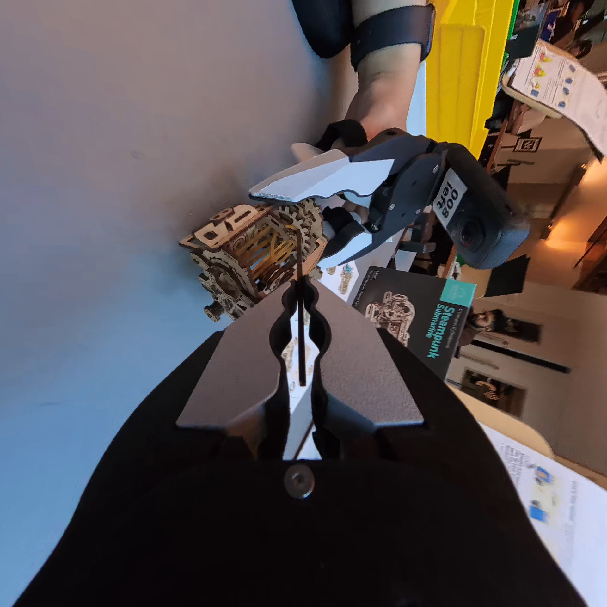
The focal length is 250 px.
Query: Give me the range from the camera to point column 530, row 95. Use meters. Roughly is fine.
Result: 0.83m
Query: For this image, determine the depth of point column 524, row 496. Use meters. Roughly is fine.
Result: 0.37m
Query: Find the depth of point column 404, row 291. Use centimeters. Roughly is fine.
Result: 43cm
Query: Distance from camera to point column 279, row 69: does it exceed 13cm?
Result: yes
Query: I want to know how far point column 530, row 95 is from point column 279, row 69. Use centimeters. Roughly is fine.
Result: 109cm
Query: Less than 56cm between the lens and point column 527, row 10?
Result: no
